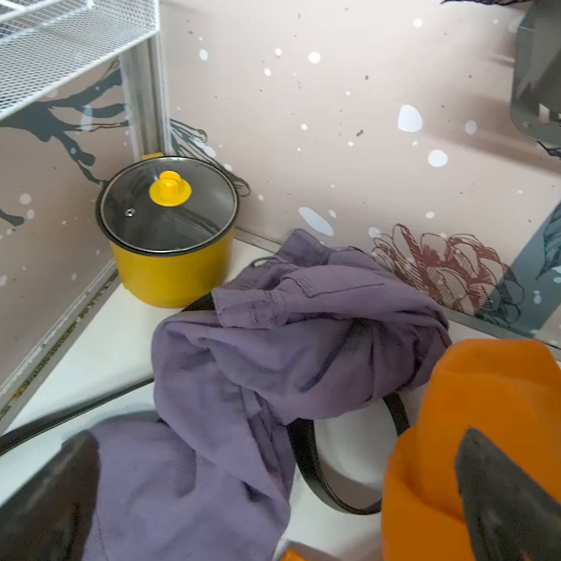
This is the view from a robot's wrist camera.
Q: What is the lateral distance, with direction, from the gripper tips to the yellow pot at x=170, y=202, in inches? Format: JSON Count left as positive.
A: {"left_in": 4.9}
Q: Would moving the gripper 30 inches in its pointing direction leave it still before the yellow pot at x=170, y=202? Format: JSON
A: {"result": false}
Q: tool tip to the purple garment at x=317, y=334, distance please
[inches] Format: JSON
A: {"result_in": 12.4}
